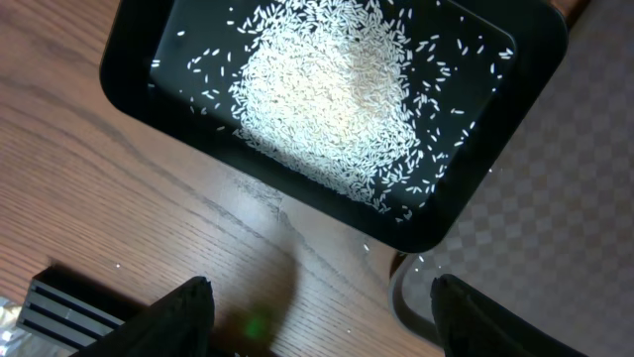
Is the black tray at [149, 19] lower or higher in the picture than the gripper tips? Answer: The black tray at [149, 19] is higher in the picture.
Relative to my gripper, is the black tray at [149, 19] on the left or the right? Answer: I'm going with left.
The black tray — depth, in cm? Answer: About 22.9 centimeters from the camera.
